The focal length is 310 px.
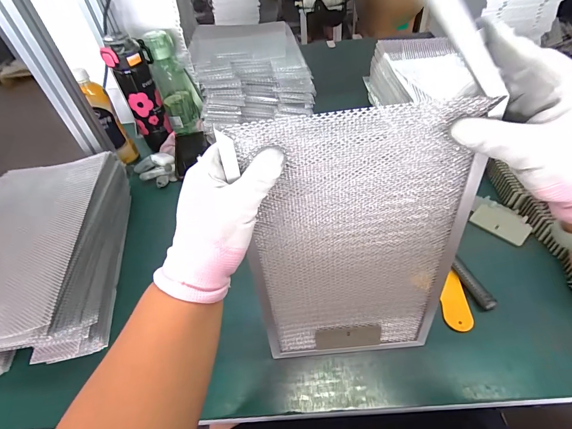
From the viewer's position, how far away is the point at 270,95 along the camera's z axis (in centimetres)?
60.6

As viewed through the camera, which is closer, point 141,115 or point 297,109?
point 297,109

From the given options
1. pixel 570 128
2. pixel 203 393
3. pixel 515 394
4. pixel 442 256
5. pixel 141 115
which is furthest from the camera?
pixel 141 115

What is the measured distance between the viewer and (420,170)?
265 mm

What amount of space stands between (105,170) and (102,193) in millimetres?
54

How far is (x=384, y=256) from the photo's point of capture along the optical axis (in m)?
0.325

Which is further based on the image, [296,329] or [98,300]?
[98,300]

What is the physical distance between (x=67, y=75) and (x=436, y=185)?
2.023 feet

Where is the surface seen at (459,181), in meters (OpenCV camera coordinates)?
(0.147, -0.028, 0.267)

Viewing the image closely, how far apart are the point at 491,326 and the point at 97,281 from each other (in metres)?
0.594

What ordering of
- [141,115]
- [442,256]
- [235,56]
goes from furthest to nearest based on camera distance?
[141,115], [235,56], [442,256]

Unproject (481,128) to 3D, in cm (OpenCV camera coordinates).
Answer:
(13.7, -6.0, 22.0)

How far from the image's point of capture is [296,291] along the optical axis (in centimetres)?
35.3

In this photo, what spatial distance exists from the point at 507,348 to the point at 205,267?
46.2cm

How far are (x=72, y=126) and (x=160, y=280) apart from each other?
519mm

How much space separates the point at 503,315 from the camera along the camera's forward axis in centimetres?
46.9

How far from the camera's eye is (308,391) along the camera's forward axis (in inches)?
16.02

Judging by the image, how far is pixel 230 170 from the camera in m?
0.244

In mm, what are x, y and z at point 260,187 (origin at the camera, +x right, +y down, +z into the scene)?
(-19, -20, 234)

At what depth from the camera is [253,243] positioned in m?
0.302

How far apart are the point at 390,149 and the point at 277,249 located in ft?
0.459

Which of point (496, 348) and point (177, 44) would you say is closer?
point (496, 348)

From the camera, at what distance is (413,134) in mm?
253
